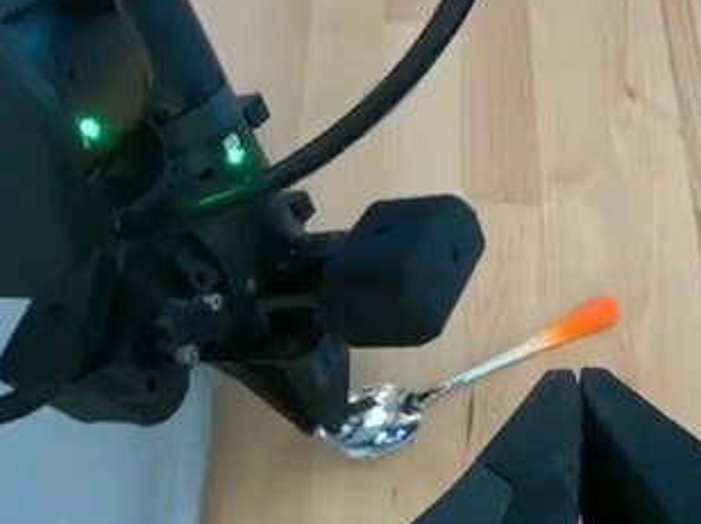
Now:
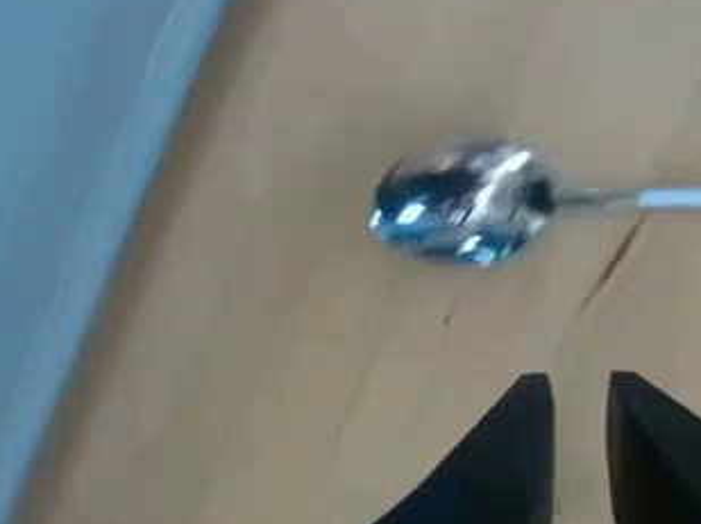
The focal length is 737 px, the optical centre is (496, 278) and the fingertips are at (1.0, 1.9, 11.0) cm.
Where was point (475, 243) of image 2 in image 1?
[384, 435]
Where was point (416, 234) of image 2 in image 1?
[351, 437]
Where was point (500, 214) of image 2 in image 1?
[391, 417]
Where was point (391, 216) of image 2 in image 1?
[335, 437]
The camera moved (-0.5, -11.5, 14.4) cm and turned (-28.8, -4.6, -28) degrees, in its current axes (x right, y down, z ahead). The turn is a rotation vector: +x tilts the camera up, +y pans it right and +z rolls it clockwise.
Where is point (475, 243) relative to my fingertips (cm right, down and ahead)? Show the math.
In image 1: (384, 435)
Lens distortion: small
With the camera's turn undone = (384, 435) rotated by (28.8, 4.6, 28) degrees = (470, 11)
Parallax in y = 11 - 243 = -232 px
Pixels from centre = 11 - 278 = -267 px
Depth = (focal length * move down - pixels from centre * move ahead) / parallax = (737 * (-11.5) - (-267) * 14.4) / (-232) = (-8475.5 - (-3844.8)) / (-232) = -4630.7 / (-232) = 20.0 cm
Right of the camera = (x - centre x) * depth / focal length = (475 - 496) * 20.0 / 737 = -0.6 cm
Down from the camera = (y - centre y) * depth / focal length = (243 - 278) * 20.0 / 737 = -0.9 cm
Offset = (right, down, depth) - fingertips = (-0.6, -0.9, 20.0) - (1.0, 1.9, 11.0) = (-1.6, -2.8, 9.0) cm
Would closing now pinch that exact spot? no
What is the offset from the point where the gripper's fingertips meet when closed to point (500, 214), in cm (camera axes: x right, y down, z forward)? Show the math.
In image 1: (391, 417)
Lens distortion: small
With the camera's turn undone = (391, 417) rotated by (28.8, 4.6, 28) degrees = (484, -3)
Parallax in y = -3 - 214 = -217 px
Pixels from centre = -3 - 278 = -281 px
Depth = (focal length * move down - pixels from centre * move ahead) / parallax = (737 * (-11.5) - (-281) * 14.4) / (-217) = (-8475.5 - (-4046.4)) / (-217) = -4429.1 / (-217) = 20.4 cm
Right of the camera = (x - centre x) * depth / focal length = (500 - 496) * 20.4 / 737 = 0.1 cm
Down from the camera = (y - centre y) * depth / focal length = (214 - 278) * 20.4 / 737 = -1.8 cm
Offset = (right, down, depth) - fingertips = (0.1, -1.8, 20.4) - (1.0, 1.9, 11.0) = (-0.9, -3.7, 9.4) cm
Would closing now pinch that exact spot? no
